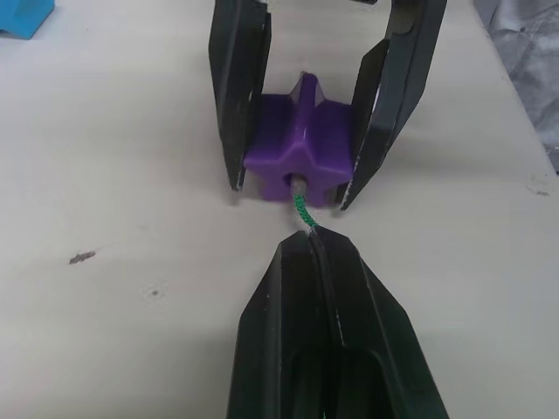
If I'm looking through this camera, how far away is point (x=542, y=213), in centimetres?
11.2 cm
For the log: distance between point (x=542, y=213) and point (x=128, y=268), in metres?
0.131 m
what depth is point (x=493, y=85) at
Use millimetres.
149 mm
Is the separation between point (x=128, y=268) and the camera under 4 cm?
no
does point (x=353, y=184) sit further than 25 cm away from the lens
no
